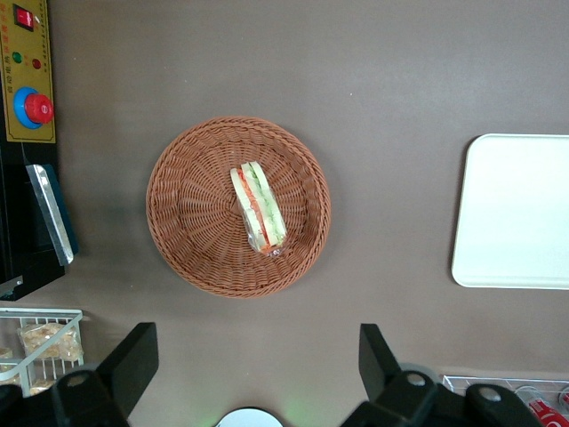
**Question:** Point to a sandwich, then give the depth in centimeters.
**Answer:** <258, 208>, 50.2 centimetres

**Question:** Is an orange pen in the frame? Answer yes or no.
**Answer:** no

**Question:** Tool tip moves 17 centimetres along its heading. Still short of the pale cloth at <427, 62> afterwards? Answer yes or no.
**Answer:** not visible

